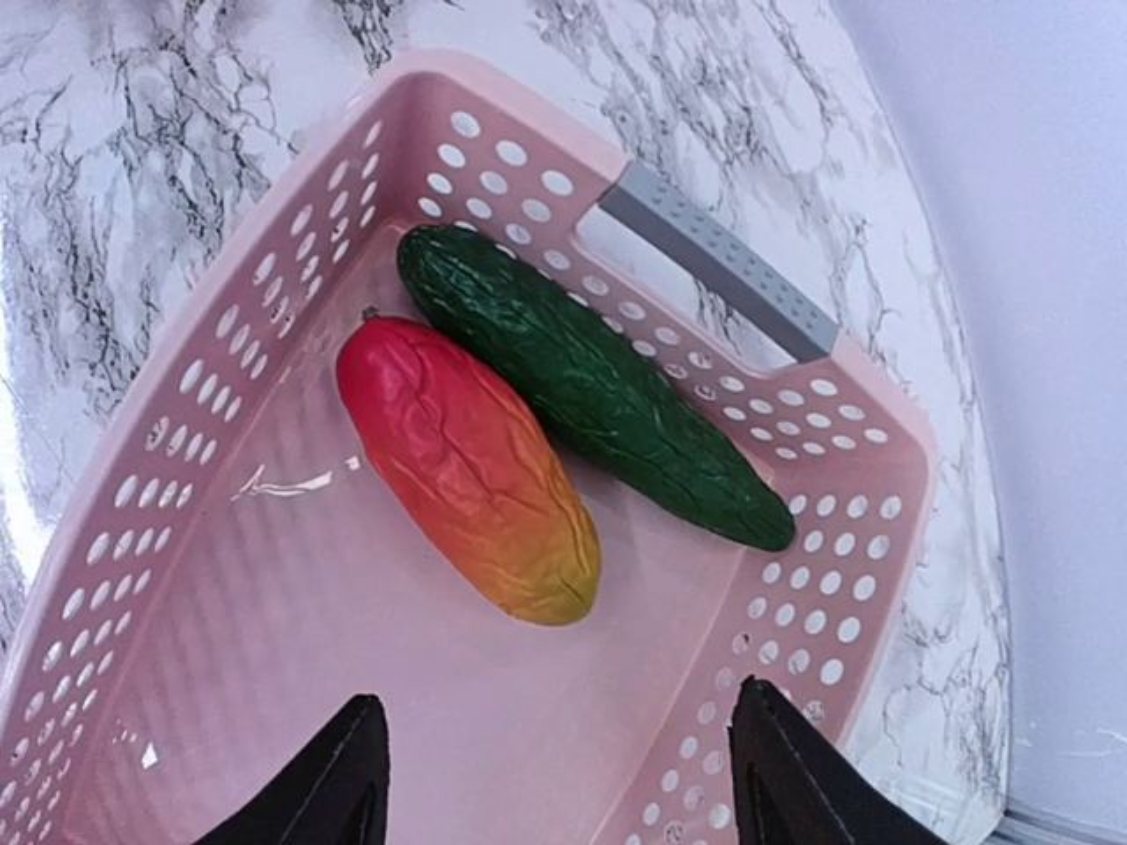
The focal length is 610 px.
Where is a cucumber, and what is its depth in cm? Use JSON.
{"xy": [596, 395], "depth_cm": 18.4}
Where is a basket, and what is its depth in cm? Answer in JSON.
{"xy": [236, 581], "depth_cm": 17.5}
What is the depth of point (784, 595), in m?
0.208
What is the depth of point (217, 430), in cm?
15.8
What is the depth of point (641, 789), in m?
0.207
